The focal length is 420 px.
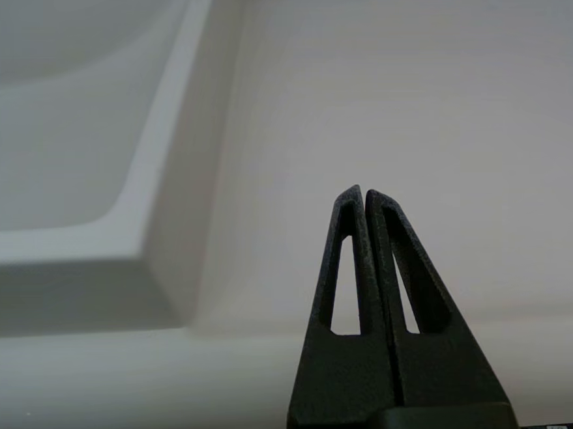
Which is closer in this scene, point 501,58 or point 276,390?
point 276,390

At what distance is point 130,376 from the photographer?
0.641 feet

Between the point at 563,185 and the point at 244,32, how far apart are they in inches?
11.81

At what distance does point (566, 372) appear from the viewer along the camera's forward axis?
0.171 meters

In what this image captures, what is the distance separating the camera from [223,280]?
0.766ft

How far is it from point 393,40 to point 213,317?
0.932 feet

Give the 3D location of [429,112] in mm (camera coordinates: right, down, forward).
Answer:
(105, -76, 300)

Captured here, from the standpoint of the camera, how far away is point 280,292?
224 mm

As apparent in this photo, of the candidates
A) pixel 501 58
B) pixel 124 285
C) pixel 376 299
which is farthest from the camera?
pixel 501 58

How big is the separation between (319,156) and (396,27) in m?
0.178

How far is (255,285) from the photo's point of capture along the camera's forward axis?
0.229m

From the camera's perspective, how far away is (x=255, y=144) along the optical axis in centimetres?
30.1

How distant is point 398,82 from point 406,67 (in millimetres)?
22

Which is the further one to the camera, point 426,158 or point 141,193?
point 426,158

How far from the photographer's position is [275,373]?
0.607ft

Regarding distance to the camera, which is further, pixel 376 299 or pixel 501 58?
pixel 501 58

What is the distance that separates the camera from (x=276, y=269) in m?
0.233

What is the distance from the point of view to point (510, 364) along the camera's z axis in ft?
0.573

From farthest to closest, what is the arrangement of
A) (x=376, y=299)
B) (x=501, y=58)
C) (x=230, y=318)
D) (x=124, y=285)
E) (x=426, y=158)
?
(x=501, y=58)
(x=426, y=158)
(x=230, y=318)
(x=124, y=285)
(x=376, y=299)

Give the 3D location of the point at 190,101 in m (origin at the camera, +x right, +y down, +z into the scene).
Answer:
(-0.051, -0.060, 0.232)

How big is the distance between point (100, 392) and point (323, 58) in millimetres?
290

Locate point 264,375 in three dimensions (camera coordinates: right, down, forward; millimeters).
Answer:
(-9, 71, 185)

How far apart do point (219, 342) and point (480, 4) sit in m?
0.388
